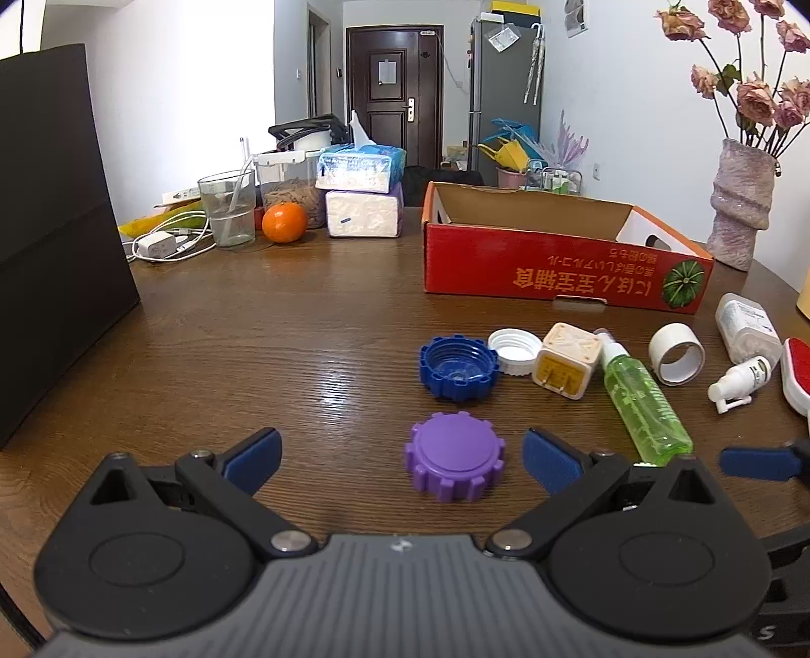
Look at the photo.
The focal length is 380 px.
(1) The tape roll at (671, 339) never gets reached by a sideways scan starting at the image centre if the scan goes which way, right or left?
(A) right
(B) left
Solution: (B)
(2) From the camera, which is not to the left of the other, the purple cap at (454, 453) or the white cap at (611, 348)?
(A) the purple cap
(B) the white cap
Solution: (B)
(3) If the camera wanted to lean toward the tape roll, which way would it lean, right or left?
(A) left
(B) right
Solution: (B)
(4) After rotating the photo 90 degrees clockwise, is the purple cap at (454, 453) lower or higher than the white cap at (611, 348)?
(A) higher
(B) lower
Solution: (A)
